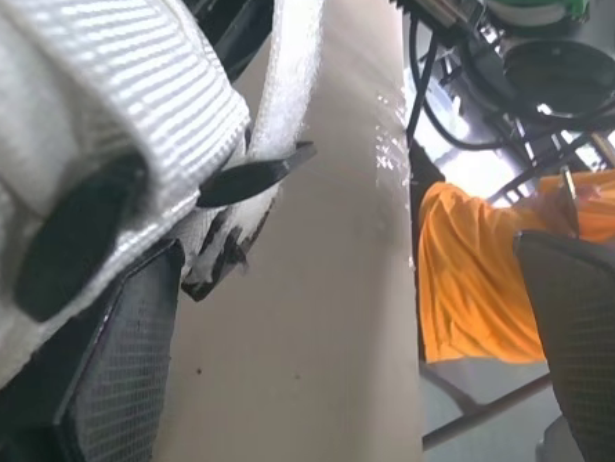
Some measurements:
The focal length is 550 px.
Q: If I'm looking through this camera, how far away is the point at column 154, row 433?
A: 0.082 metres
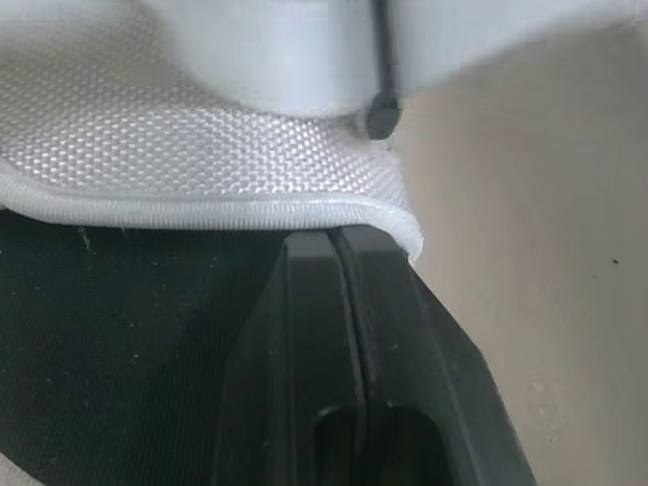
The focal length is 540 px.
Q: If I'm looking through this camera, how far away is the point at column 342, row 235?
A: 0.085 metres
